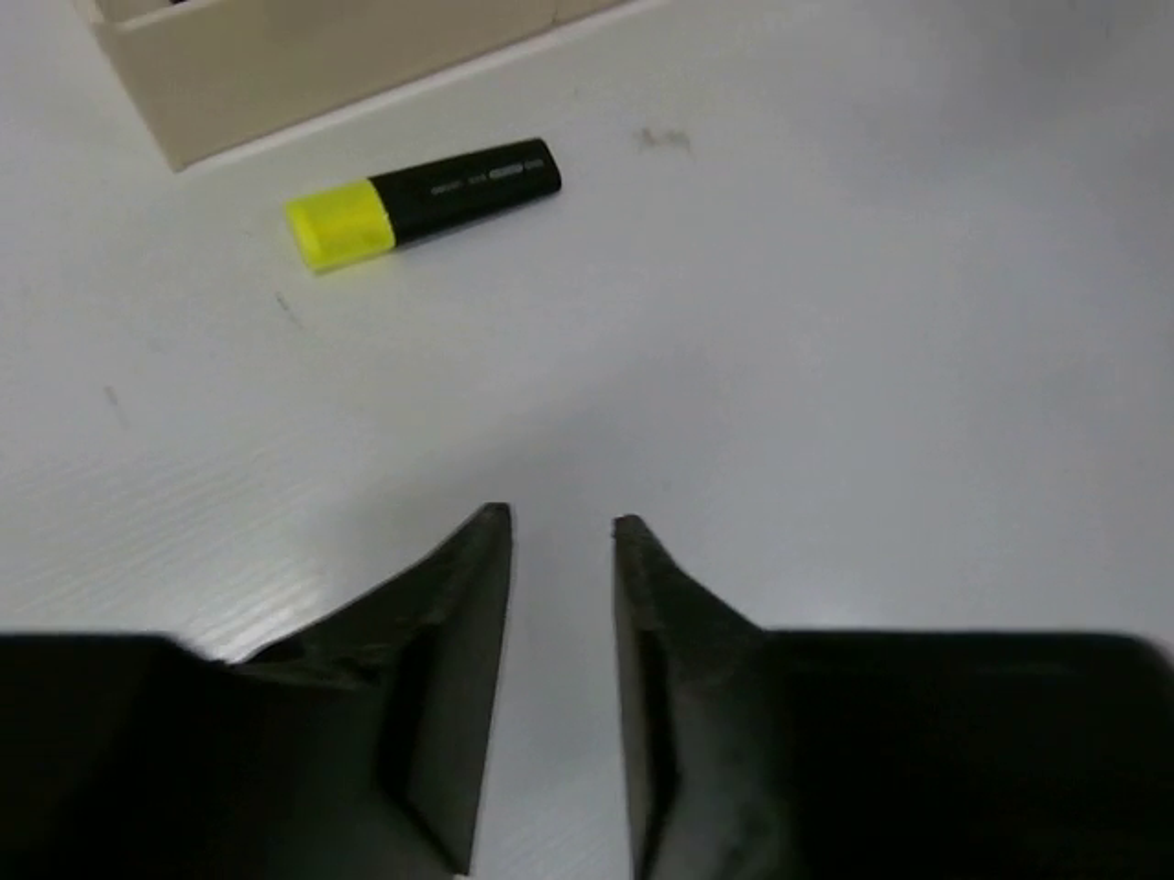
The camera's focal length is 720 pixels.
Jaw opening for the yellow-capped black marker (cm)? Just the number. 2.5
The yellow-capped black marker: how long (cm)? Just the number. 10.3
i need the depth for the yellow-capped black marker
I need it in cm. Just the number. 25.6
